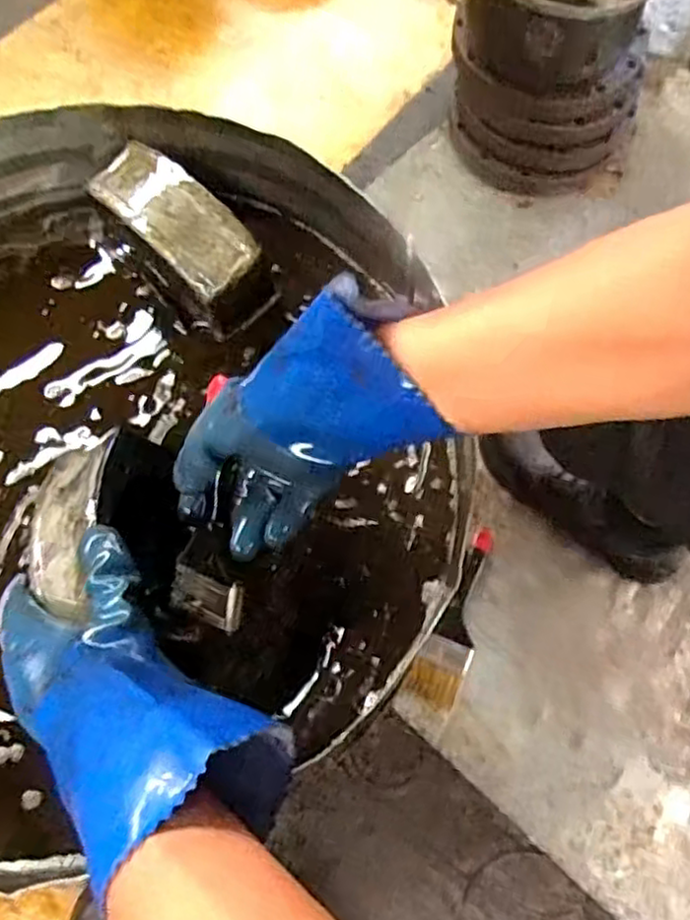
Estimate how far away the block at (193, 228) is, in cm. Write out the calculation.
Edges: (119, 152), (255, 320)
True span across the view ≈ 18.0 cm
Span in pixels = sqrt((255 - 119)^2 + (320 - 152)^2) = 216 px
Focal length ≈ 690 px
Depth = focal length * true span / span in pixels = 690 * 18.0 / 216 = 57.5 cm
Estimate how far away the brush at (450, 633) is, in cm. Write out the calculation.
Edges: (493, 538), (415, 697)
True span across the view ≈ 19.8 cm
Span in pixels = sqrt((493 - 415)^2 + (697 - 538)^2) = 177 px
Depth = focal length * true span / span in pixels = 690 * 19.8 / 177 = 77.2 cm
